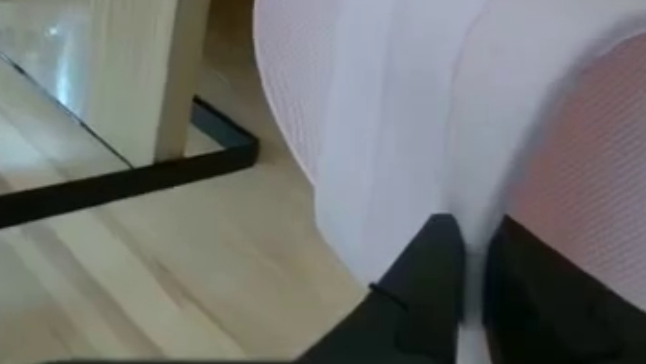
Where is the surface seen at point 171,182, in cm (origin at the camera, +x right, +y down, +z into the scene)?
(-5.3, -0.1, 22.2)

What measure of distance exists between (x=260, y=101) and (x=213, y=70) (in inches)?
1.29

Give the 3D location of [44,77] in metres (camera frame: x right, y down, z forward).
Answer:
(-0.119, -0.046, 0.273)

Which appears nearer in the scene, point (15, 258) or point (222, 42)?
point (222, 42)

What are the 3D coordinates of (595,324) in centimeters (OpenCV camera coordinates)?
(3.0, 1.6, 6.2)

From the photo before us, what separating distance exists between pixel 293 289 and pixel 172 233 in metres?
0.08

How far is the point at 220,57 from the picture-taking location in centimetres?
25.8

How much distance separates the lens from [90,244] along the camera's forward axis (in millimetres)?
375

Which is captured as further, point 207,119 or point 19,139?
point 19,139

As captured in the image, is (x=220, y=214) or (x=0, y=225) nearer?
(x=0, y=225)

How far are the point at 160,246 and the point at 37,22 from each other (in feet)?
0.40

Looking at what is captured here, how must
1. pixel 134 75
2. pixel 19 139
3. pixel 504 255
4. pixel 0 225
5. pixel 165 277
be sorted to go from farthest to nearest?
pixel 19 139, pixel 165 277, pixel 134 75, pixel 0 225, pixel 504 255

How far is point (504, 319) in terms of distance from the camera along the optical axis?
3.26 inches

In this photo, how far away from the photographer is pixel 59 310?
42.5cm

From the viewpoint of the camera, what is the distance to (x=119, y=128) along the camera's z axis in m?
0.23

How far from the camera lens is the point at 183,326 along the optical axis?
1.057ft

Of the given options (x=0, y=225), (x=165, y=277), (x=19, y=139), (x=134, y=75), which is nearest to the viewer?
(x=0, y=225)

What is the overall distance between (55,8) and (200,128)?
0.248 feet

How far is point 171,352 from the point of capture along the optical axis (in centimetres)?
33.6

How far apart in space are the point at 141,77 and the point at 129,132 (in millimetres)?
23

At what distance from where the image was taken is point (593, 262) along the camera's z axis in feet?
0.47

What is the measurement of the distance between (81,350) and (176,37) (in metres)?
0.28

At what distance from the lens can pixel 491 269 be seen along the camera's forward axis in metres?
0.09
